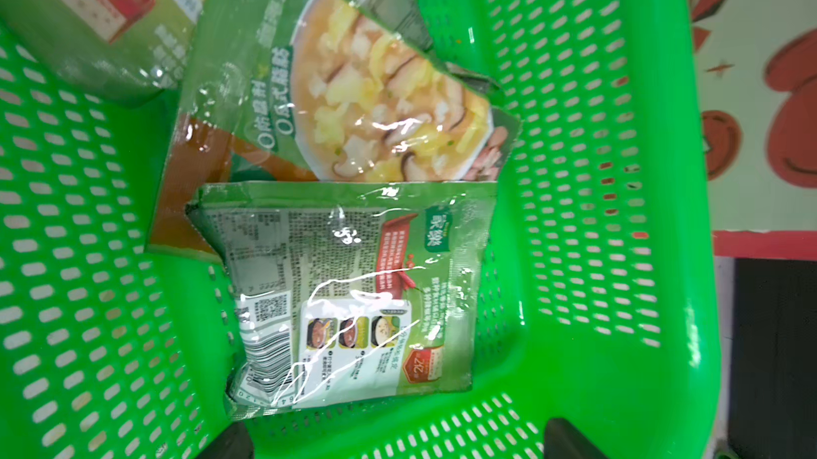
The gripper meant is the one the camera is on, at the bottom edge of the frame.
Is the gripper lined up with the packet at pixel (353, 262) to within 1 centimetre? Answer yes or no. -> No
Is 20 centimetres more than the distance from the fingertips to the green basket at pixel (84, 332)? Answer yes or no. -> Yes
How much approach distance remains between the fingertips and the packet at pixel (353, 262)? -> Roughly 9.1 centimetres
